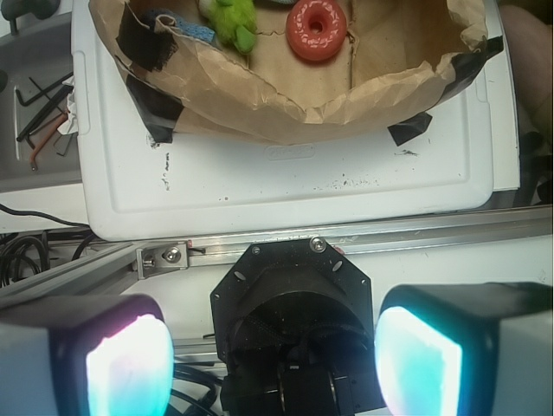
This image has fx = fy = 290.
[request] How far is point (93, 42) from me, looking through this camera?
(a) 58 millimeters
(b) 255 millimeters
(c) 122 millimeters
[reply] (b)
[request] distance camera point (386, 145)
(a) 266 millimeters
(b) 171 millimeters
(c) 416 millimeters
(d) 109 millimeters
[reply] (a)
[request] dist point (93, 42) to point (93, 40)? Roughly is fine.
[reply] 2 millimeters.
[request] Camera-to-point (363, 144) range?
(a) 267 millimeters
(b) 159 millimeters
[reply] (a)
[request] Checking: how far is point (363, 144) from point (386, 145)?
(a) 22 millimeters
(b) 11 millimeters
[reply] (a)
